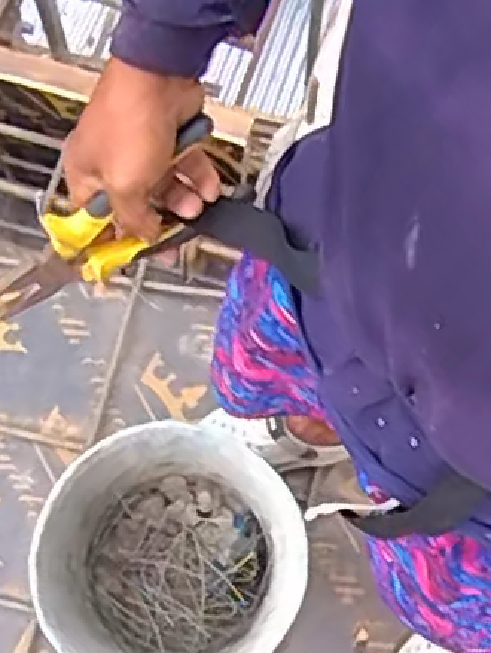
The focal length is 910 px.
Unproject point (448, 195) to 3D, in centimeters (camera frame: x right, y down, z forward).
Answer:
(6.8, -4.3, 31.3)

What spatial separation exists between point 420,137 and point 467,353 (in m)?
0.077

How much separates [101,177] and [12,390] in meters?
0.892

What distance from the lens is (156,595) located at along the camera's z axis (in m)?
1.221

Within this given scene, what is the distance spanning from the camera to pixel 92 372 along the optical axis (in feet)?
4.680

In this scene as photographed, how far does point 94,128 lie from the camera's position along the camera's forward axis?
566 millimetres

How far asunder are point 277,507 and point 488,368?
785 millimetres

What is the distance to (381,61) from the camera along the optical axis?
0.321 metres

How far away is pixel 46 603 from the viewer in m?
0.997

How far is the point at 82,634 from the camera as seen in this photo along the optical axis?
1.014 metres

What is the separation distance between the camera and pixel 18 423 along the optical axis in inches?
54.67

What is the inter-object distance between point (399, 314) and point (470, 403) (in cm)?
4.7

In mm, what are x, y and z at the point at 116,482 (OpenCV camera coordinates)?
(-176, 214, 1225)

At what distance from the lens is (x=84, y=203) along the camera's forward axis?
606 mm

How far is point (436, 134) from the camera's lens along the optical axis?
305mm

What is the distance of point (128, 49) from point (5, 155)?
3.729 ft

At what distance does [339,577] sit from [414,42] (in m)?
1.145

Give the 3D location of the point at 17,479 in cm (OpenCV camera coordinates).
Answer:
(-34.9, 23.5, 136.6)
